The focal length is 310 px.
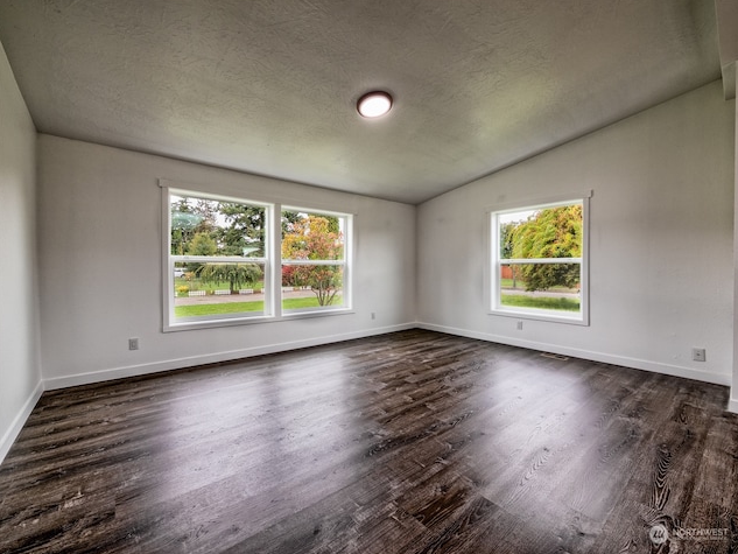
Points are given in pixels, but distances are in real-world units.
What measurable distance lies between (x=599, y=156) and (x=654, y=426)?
9.73 feet

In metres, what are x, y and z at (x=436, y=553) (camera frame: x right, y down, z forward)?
(0.26, 1.07, 1.19)

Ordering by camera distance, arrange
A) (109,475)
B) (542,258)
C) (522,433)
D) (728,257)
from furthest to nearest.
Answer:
(542,258), (728,257), (522,433), (109,475)

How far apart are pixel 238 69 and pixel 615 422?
3.71 meters

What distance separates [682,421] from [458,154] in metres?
3.29

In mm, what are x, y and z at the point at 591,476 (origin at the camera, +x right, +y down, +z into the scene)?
(1181, 1057, 1629)

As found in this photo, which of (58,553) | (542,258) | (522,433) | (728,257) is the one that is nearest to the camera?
(58,553)

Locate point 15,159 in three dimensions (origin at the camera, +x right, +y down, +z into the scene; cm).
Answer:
(-248, -83, 215)

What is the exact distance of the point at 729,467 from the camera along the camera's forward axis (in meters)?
1.69

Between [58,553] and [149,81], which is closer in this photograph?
[58,553]

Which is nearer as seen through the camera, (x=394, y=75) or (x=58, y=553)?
(x=58, y=553)

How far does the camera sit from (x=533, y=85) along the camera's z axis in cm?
269

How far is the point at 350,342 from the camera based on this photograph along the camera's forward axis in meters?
4.66

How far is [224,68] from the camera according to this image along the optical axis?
2.18 metres

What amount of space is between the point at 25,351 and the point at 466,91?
4.11m

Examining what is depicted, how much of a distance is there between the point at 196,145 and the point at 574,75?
11.7 feet

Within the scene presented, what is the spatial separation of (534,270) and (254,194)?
3.91 meters

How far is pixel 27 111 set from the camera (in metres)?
2.40

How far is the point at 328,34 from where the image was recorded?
2008mm

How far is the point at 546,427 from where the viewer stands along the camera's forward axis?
2139 mm

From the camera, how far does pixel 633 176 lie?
3.42 m

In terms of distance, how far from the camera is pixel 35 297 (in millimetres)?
2661
